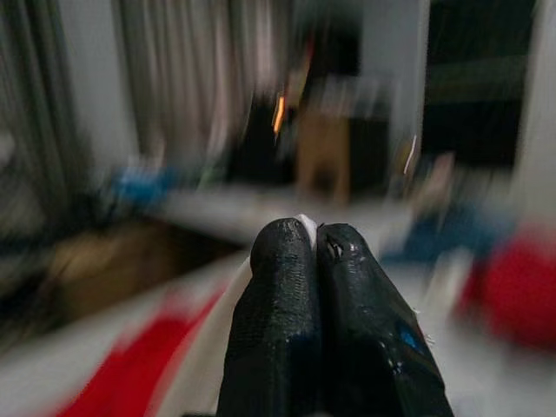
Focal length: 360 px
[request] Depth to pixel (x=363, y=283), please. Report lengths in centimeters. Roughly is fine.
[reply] I'd estimate 7 centimeters.
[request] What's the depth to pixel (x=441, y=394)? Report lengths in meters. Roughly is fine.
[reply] I'd say 0.06 meters.
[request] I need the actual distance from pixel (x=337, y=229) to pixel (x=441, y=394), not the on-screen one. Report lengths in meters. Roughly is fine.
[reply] Roughly 0.04 meters in a straight line.
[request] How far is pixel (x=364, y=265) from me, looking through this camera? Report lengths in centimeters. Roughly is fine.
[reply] Pixel (x=364, y=265) sits about 7 centimeters away.
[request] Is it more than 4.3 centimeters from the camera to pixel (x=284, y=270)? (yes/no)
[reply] yes
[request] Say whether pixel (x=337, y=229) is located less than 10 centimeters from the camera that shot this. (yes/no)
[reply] yes
